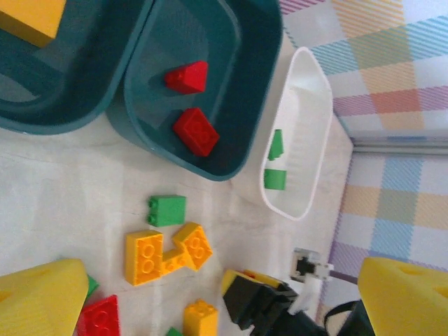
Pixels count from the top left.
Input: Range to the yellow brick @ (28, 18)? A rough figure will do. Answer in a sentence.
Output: The yellow brick @ (28, 18) sits about 18 cm away.
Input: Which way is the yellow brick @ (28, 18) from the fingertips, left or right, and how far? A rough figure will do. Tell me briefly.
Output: Just about 13 cm to the left.
